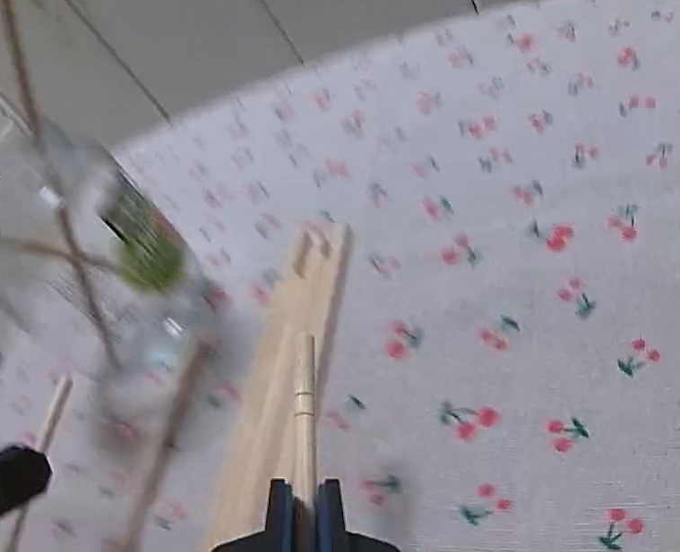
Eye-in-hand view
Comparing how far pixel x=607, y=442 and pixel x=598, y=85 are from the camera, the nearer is pixel x=607, y=442.
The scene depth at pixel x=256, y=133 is 358 mm.
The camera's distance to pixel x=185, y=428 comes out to 220 mm.
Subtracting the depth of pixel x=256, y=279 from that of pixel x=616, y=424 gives -118 mm.
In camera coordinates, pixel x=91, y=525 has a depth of 205 mm.
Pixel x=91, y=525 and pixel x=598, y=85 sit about 313 mm from each other.
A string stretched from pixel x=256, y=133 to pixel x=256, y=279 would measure 138 mm.
